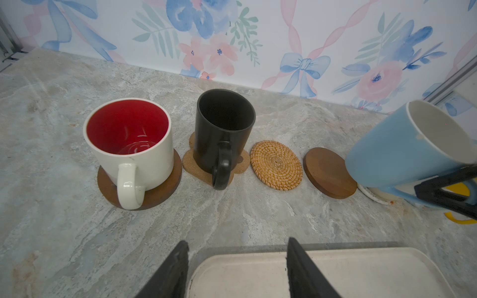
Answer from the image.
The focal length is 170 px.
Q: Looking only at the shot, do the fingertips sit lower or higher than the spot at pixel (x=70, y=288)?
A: Higher
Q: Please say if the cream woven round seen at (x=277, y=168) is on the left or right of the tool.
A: Right
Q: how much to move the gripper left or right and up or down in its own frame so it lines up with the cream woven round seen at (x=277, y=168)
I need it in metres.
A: 0.083 m to the right / 0.077 m down
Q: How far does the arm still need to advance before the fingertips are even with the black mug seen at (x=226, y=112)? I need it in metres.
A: 0.206 m
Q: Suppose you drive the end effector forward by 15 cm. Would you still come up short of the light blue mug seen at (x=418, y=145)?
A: No
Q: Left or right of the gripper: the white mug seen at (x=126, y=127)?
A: Left
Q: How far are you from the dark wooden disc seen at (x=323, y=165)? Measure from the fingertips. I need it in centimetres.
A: 30.8 cm
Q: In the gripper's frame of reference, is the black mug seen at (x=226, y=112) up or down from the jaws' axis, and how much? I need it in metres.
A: 0.022 m up
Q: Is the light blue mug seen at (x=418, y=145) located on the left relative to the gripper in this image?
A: No
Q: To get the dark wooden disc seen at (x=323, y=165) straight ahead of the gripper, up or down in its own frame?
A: Down
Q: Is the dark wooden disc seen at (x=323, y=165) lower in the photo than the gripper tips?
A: No
